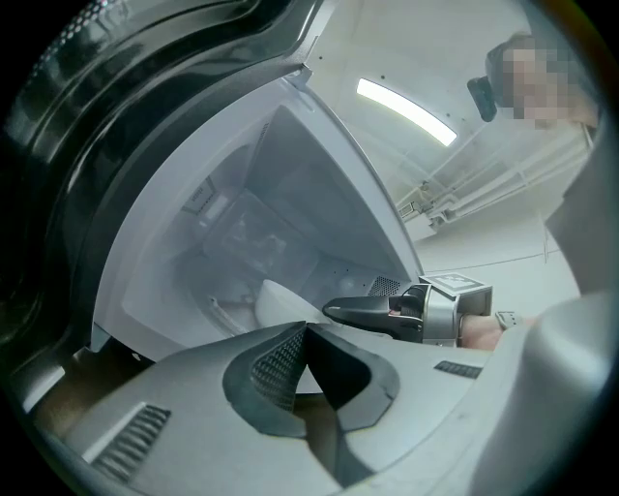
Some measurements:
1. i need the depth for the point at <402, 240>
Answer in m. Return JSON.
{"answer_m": 0.17}
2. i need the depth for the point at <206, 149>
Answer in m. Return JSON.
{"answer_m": 0.06}
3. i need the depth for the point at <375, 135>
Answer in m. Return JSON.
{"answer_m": 1.95}
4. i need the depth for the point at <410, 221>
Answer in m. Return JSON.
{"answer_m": 2.42}
